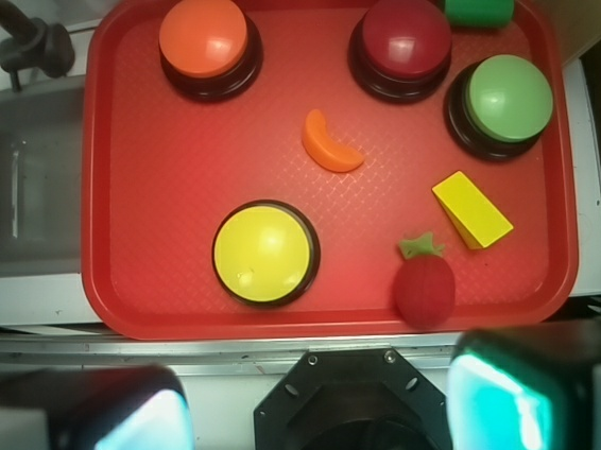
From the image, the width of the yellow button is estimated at 0.080 meters.
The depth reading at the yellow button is 0.251 meters.
